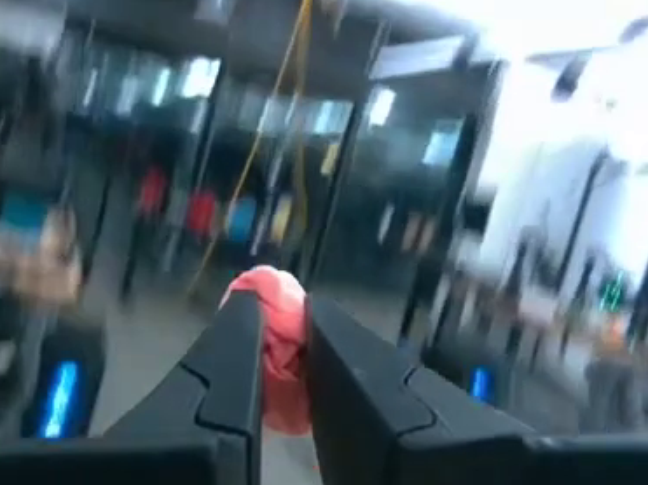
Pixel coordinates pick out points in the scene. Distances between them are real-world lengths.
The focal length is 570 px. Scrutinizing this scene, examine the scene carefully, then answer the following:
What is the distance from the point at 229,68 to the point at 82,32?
1077 mm

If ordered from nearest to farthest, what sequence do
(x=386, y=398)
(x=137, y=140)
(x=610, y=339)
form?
(x=386, y=398) < (x=610, y=339) < (x=137, y=140)

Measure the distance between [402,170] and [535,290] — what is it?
4.659ft

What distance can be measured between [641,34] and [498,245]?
5.133 feet

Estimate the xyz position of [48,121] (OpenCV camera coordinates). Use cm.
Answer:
(-192.2, -84.7, 371.3)

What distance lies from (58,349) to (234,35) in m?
2.960

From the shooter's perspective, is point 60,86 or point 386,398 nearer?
point 386,398

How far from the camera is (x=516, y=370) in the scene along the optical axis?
3.559m

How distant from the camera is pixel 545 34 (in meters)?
3.846

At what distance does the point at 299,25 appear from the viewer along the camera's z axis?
4201 millimetres

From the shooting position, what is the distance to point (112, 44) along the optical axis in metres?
3.815

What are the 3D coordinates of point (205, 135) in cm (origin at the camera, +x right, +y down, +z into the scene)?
(-90.4, -81.4, 421.4)

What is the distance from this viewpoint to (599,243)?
408.8cm

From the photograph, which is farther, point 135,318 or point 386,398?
point 135,318

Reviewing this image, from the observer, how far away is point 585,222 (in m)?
4.105

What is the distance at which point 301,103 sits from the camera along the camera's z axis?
436.6cm

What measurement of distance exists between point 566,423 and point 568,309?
0.627 meters

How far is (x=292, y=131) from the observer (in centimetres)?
439.8

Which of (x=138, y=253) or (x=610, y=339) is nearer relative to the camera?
(x=610, y=339)

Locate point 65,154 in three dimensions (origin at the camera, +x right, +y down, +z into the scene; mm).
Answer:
(-1863, -636, 3872)

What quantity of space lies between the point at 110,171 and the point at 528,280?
117.02 inches

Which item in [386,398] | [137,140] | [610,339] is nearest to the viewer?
[386,398]

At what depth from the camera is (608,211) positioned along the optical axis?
160.00 inches
